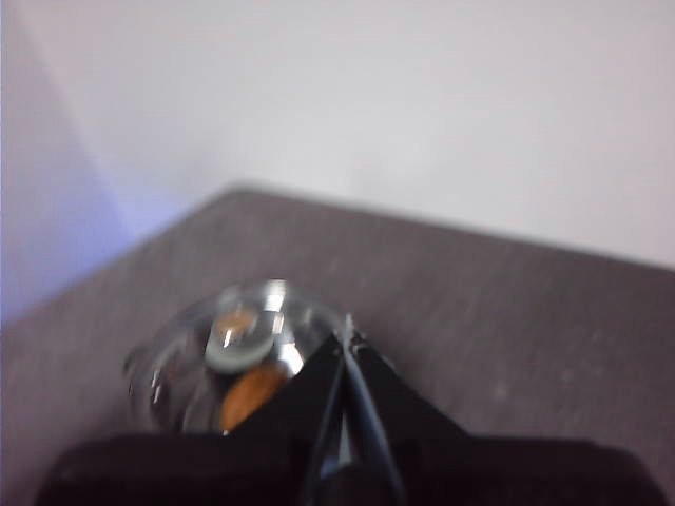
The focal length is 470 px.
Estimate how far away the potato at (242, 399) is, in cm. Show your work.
True size ≈ 8.4 cm
Edges: (219, 423), (276, 366)
Size in pixels = √((276 − 219)² + (423 − 366)²) = 81 px
Distance = focal length × true size / size in pixels = 470 × 8.4 / 81 = 48.7 cm
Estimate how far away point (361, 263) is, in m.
0.83
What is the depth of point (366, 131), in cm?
89.6
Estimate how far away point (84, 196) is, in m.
1.40
